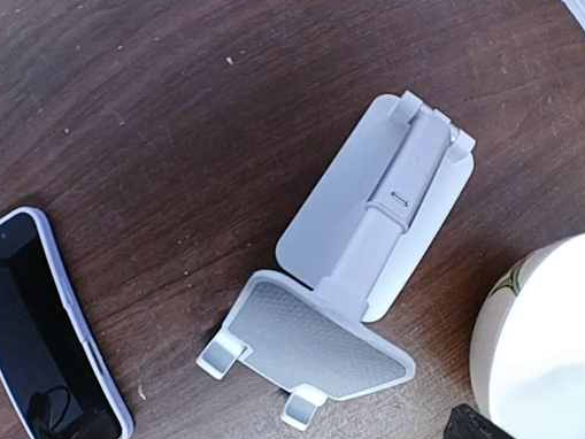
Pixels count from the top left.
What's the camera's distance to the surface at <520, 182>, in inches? 8.2 in.
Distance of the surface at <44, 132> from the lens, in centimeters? 20.4 cm.
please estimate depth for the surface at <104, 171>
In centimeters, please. 20.3 cm.
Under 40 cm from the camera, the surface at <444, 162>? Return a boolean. True
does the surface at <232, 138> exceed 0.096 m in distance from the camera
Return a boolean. True
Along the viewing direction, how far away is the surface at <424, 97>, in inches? 8.3 in.
